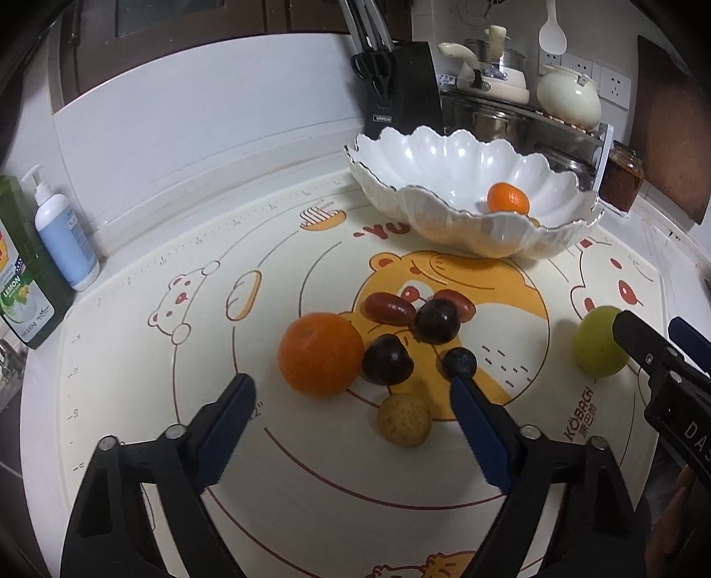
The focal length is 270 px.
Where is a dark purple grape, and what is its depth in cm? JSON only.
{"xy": [388, 359], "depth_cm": 13.7}
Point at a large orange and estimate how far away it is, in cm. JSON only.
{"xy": [320, 353], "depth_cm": 12.6}
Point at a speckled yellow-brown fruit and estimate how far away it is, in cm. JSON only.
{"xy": [403, 419], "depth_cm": 11.5}
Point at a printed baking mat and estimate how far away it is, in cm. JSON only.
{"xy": [310, 489], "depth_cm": 11.0}
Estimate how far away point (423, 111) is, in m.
0.40
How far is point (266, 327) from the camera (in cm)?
18.3
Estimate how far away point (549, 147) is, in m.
0.43
